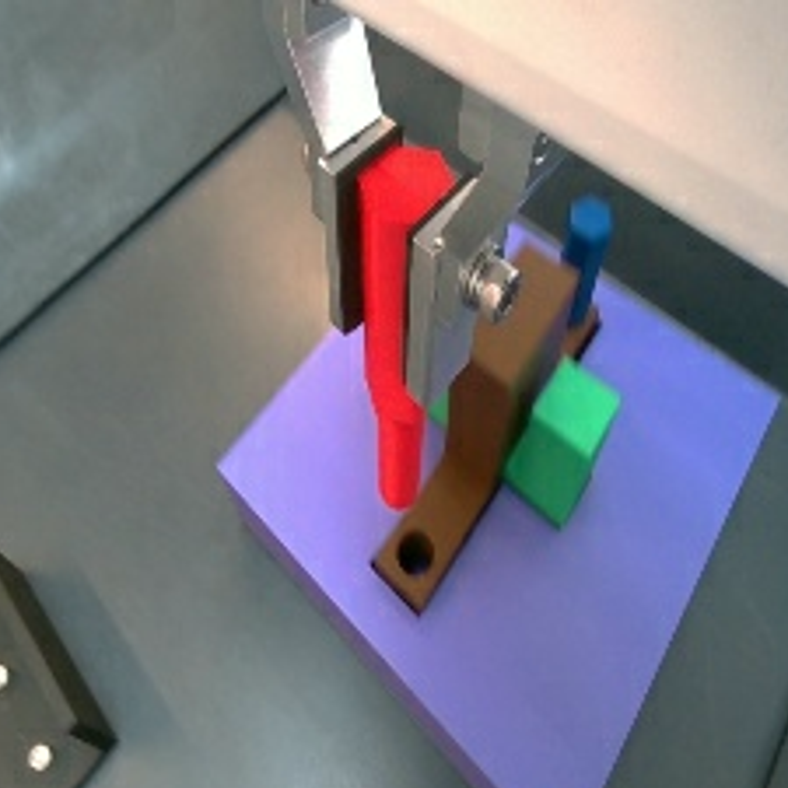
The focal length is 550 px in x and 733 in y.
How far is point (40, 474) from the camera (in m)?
0.39
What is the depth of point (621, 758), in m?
0.29
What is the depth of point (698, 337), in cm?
39.3
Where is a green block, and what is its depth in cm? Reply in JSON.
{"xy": [551, 464], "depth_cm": 26.3}
